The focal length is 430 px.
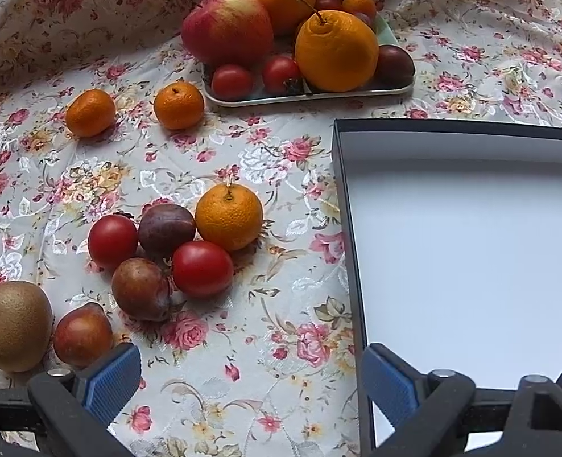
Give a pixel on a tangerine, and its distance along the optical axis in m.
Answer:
[230,216], 0.251 m

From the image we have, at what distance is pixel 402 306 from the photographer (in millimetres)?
250

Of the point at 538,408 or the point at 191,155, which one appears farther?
the point at 191,155

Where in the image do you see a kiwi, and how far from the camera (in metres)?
(15, 325), 0.206 metres

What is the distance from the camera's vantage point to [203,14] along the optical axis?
1.010 feet

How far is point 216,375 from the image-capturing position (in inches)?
9.12

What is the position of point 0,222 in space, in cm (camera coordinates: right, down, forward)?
(-22.5, -0.7, 28.9)

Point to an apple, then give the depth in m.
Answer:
(228,25), 0.307 m

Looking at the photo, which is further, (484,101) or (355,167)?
(484,101)

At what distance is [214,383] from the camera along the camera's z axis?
22.9cm

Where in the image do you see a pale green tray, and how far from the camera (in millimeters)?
[309,97], 331 millimeters

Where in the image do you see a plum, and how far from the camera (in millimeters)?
[83, 336], 215 millimeters

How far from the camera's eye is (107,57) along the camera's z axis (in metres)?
0.393

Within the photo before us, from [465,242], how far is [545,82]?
0.240 meters

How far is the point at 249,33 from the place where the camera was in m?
0.317

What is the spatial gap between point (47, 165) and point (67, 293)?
4.93 inches

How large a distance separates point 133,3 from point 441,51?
31.6cm

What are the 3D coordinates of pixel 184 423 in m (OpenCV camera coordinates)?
(-0.054, 0.110, 0.217)

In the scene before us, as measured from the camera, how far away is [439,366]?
0.230 metres

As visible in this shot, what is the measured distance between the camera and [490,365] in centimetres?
22.8

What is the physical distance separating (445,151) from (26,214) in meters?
0.326

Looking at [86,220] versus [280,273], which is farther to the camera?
[86,220]
